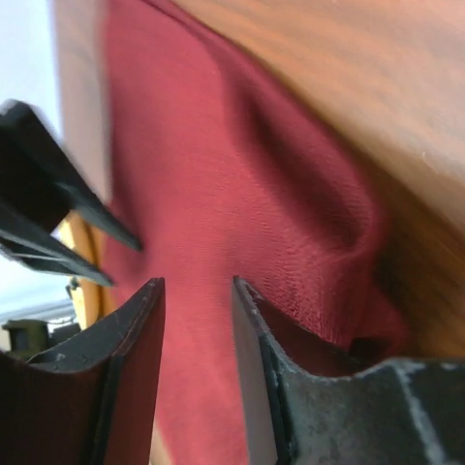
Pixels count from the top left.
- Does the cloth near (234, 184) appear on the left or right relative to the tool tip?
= right
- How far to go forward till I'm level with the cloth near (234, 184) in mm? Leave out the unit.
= 33
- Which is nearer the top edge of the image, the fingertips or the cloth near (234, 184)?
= the cloth near (234, 184)
